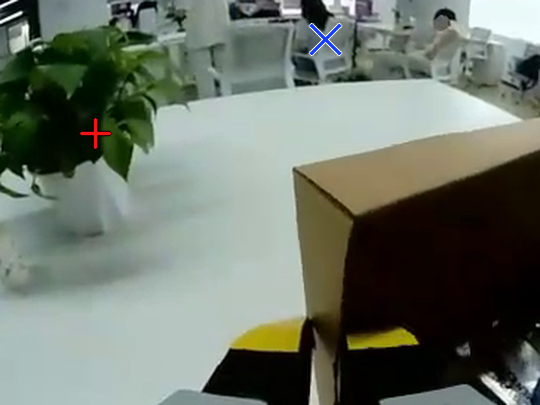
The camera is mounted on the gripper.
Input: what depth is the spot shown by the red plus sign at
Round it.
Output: 35 cm
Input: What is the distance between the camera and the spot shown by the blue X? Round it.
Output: 250 cm
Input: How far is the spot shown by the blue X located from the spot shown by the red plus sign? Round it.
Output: 264 cm
